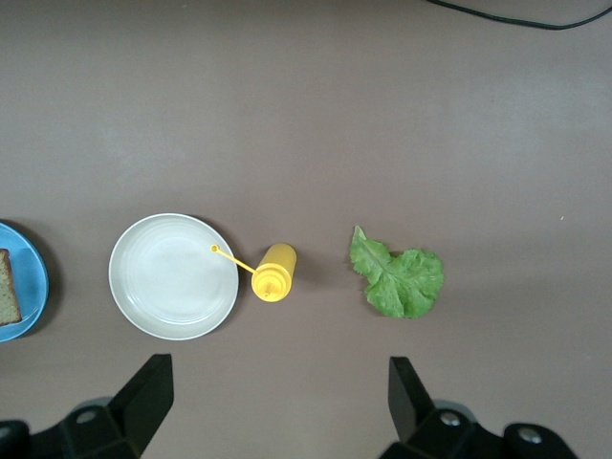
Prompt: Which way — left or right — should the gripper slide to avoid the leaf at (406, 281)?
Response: Left.

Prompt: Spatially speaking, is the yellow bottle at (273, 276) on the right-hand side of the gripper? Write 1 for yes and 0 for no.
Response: 0

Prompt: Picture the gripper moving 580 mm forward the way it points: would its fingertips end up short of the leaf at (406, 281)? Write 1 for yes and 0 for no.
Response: 0

